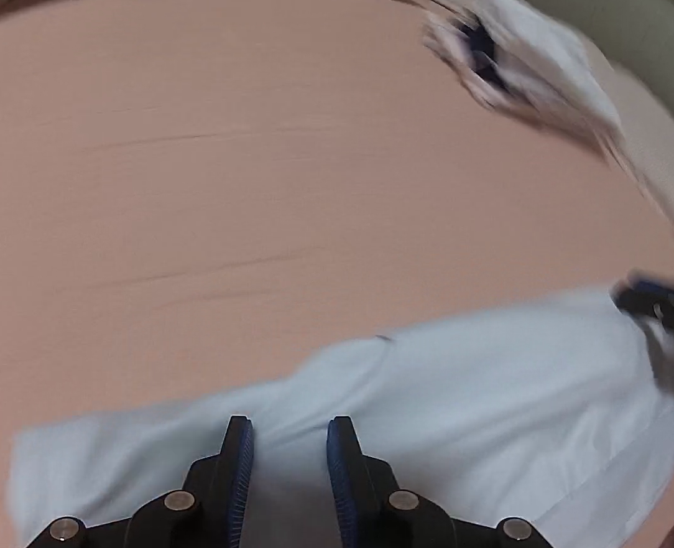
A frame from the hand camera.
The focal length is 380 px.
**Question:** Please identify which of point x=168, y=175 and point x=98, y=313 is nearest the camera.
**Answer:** point x=98, y=313

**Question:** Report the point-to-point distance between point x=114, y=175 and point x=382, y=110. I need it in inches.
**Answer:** 8.6

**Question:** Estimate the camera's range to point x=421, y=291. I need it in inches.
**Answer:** 8.1

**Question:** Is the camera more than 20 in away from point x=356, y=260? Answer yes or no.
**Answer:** no

